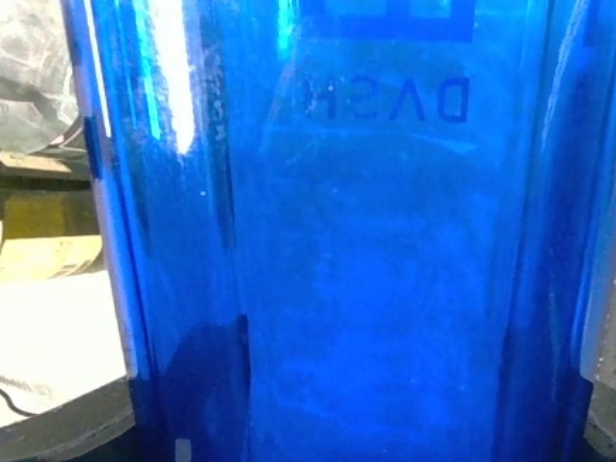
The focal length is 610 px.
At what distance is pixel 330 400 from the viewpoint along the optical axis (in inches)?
3.12

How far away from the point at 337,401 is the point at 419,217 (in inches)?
1.05

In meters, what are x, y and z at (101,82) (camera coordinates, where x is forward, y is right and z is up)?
(0.071, -0.022, 0.016)

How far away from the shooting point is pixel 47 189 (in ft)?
1.180

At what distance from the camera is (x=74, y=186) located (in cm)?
38.3

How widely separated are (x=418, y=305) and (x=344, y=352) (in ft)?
0.037

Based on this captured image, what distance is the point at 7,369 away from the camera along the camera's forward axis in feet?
1.599

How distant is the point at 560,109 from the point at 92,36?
0.052 meters

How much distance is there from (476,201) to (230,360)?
0.121 ft

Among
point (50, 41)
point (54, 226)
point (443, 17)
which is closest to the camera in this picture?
point (443, 17)

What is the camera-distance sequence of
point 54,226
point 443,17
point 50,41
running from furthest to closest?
1. point 54,226
2. point 50,41
3. point 443,17

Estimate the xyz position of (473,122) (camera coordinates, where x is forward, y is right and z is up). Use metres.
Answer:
(0.068, 0.019, 0.012)

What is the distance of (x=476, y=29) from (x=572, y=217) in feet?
0.081

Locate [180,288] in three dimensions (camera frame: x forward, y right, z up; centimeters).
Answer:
(7.8, -1.5, -0.7)

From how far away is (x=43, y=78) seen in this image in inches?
12.36

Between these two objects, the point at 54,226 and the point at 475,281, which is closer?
the point at 475,281

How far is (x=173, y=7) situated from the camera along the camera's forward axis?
68 millimetres

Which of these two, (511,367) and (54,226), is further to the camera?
(54,226)

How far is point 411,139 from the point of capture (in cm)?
6.9

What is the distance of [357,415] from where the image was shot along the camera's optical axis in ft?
0.284

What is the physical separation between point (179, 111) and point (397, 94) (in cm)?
2.4

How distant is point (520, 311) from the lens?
0.238 feet
